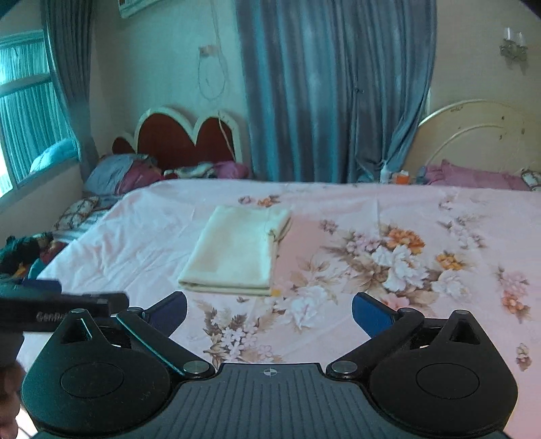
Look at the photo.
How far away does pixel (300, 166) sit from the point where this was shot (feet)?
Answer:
6.1 ft
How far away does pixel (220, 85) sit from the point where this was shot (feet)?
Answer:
5.5 ft
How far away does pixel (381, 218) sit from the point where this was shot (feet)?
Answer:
2.2 ft
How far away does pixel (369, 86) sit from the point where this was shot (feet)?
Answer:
4.7 ft
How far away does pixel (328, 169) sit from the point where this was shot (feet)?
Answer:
6.0 ft
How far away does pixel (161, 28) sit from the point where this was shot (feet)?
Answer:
4.8 ft
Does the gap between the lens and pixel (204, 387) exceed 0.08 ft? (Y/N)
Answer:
Y
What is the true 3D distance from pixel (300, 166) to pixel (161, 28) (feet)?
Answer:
5.7 ft
